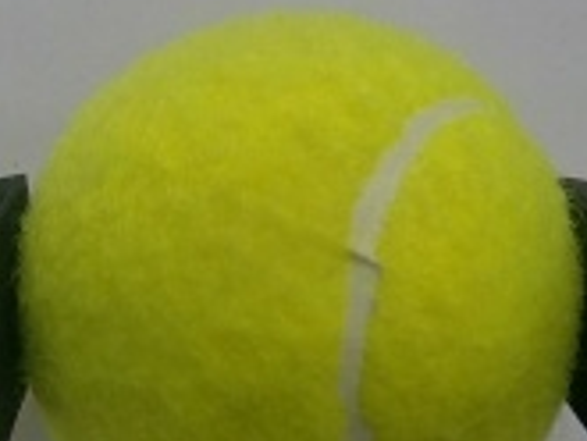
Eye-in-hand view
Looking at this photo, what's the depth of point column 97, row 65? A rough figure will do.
0.13m.
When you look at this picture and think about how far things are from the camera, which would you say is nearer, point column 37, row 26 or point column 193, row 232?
Point column 193, row 232.
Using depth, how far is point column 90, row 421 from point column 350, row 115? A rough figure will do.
0.04m.
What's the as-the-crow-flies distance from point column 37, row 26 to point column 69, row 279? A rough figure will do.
0.07m.
